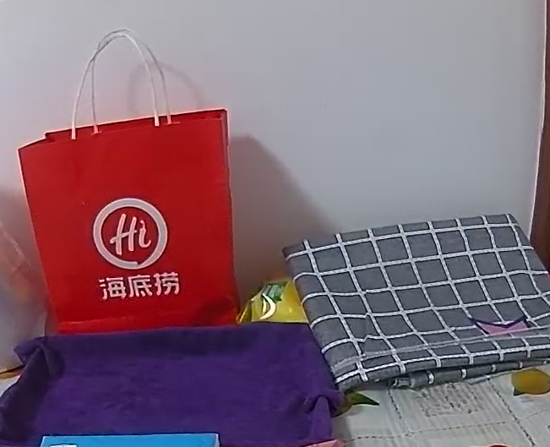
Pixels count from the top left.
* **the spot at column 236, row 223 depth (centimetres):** 70.8
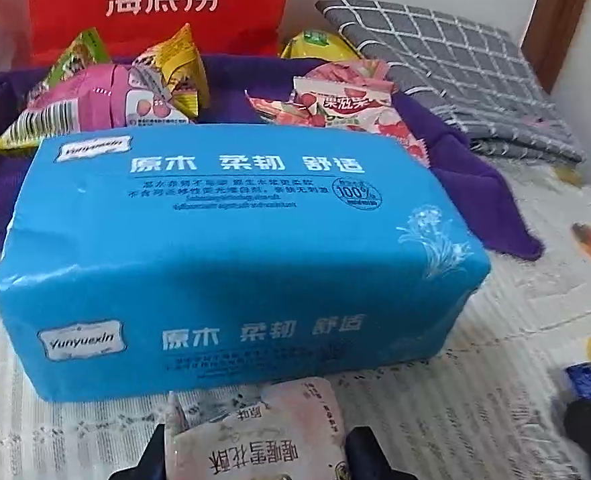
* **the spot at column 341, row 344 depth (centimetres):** 13.5
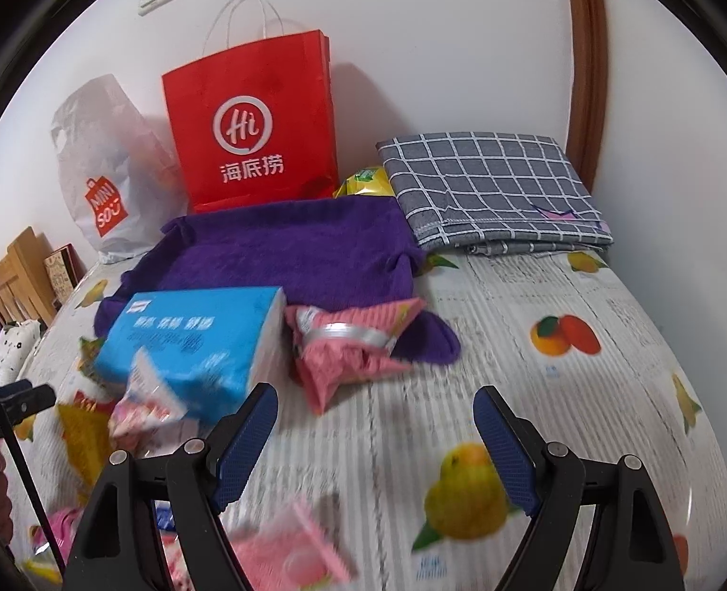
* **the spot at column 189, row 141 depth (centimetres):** 31.6
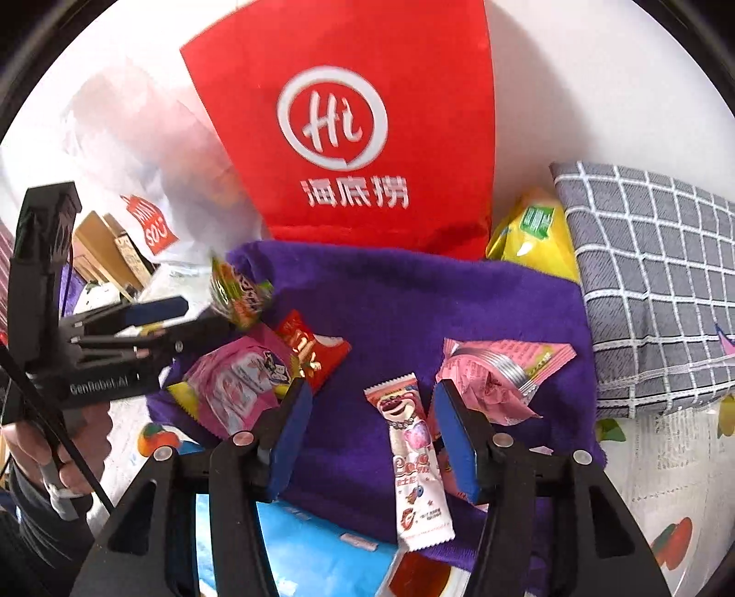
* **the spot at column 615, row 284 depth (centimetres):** 15.9
